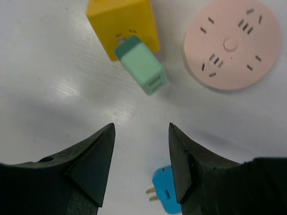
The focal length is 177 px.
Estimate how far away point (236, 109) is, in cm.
22.8
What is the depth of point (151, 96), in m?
0.24
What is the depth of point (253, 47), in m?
0.19
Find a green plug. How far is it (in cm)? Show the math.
Position in the image: (142, 67)
Opposite edges: (123, 42), (160, 87)
Span in pixels = √((160 - 123)² + (87 - 42)²) = 58 px
Actual span ≈ 5.3 cm
Distance = focal length × actual span / span in pixels = 177 × 5.3 / 58 = 16.2 cm
